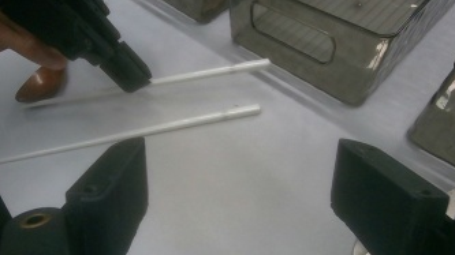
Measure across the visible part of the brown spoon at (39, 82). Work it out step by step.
Actual size ≈ 2.8 cm
Edges: (32, 75), (52, 95)
Size in pixels = √((52 − 32)² + (95 − 75)²) = 28 px
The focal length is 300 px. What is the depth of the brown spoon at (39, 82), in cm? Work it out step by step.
Distance from the camera = focal length × actual size ÷ size in pixels = 300 × 2.8 ÷ 28 = 30.0 cm
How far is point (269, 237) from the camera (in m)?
0.21
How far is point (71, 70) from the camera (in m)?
0.33
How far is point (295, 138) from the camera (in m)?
0.25
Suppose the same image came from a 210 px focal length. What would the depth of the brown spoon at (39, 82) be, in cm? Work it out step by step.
Distance from the camera = focal length × actual size ÷ size in pixels = 210 × 2.8 ÷ 28 = 21.0 cm
